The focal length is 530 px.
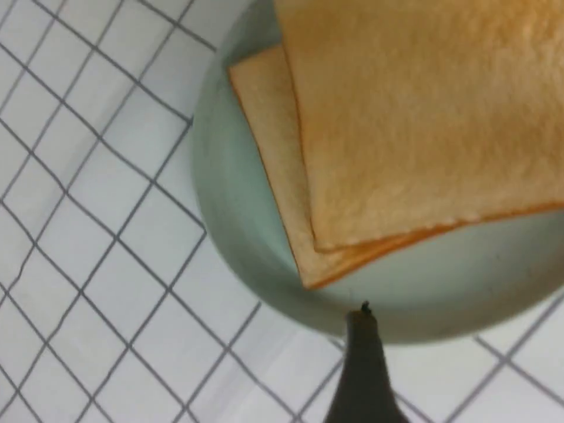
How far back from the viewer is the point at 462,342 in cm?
21.1

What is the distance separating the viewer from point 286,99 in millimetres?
228

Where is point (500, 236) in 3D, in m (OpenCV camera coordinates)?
(0.083, 0.010, 0.206)

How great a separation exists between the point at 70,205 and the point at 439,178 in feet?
0.731

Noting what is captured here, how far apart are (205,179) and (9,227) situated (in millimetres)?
162

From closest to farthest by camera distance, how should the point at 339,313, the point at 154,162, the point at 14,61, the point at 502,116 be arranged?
the point at 502,116 → the point at 339,313 → the point at 154,162 → the point at 14,61

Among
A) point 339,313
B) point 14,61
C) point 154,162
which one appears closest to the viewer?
point 339,313

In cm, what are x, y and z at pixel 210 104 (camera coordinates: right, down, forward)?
(-3.4, -5.2, 25.6)

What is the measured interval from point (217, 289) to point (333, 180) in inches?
3.71

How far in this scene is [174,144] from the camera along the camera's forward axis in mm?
284

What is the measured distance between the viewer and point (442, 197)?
183 mm

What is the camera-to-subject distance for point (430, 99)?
0.619 feet

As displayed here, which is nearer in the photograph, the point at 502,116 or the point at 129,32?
the point at 502,116

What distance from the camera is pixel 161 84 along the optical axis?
0.955ft

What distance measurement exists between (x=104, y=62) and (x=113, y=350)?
16.4cm

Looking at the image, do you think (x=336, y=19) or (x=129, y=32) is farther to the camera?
(x=129, y=32)

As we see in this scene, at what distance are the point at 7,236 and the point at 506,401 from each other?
0.300 meters

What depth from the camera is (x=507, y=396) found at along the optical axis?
7.95 inches

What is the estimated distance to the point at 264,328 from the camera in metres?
0.249

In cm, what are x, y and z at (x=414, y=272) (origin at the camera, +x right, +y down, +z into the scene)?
(5.4, 2.5, 21.8)

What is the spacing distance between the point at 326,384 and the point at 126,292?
4.84 inches

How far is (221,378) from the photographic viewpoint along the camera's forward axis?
25.6 cm
